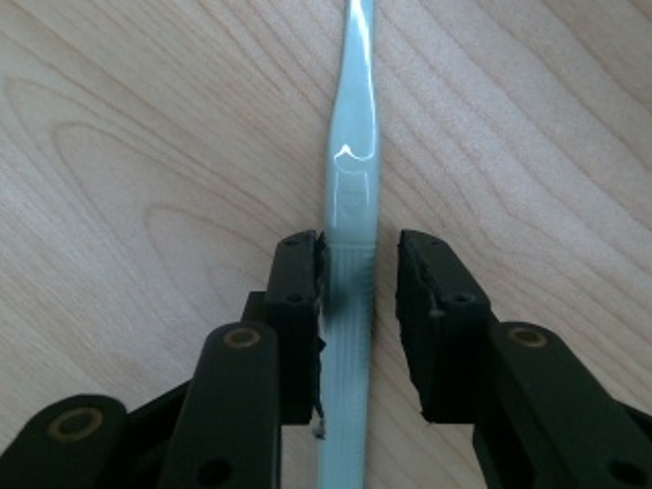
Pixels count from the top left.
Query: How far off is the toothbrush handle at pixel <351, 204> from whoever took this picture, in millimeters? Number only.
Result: 106
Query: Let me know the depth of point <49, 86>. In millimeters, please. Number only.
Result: 104
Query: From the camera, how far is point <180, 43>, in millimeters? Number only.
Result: 102
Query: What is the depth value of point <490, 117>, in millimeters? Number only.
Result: 105
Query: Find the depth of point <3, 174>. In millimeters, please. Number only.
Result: 109
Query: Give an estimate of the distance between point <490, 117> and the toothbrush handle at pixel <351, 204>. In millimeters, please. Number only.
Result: 39
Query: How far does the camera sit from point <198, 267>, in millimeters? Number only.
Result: 113
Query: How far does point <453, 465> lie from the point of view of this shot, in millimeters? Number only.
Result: 125
